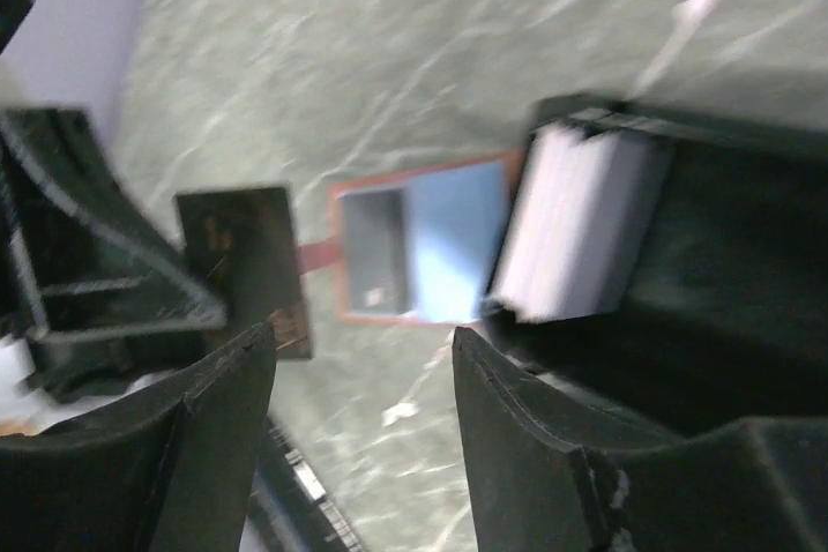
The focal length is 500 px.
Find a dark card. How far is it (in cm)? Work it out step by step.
Location: (237, 222)
Edge pixels: (208, 282), (298, 267)
Apparent size = sqrt((298 - 208)^2 + (282 - 267)^2) = 91 px
True size ≈ 4.3 cm
Depth = focal length * true size / apparent size = 500 * 4.3 / 91 = 23.6 cm
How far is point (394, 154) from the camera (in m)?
0.348
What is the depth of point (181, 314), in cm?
23.1
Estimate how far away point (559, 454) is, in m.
0.058
